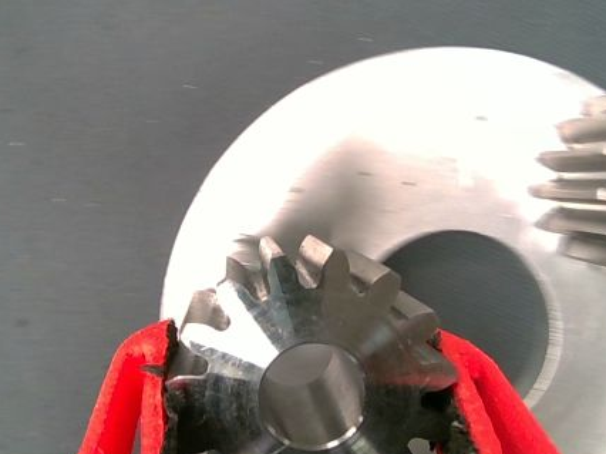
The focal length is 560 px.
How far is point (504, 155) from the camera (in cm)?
13.3
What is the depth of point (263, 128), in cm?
13.2
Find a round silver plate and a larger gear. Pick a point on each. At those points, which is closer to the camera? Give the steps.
Round silver plate: at (400, 148), depth ≈ 13.3 cm
Larger gear: at (302, 390), depth ≈ 8.0 cm
Depths: 8.0 < 13.3
Answer: larger gear
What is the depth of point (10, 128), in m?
0.138
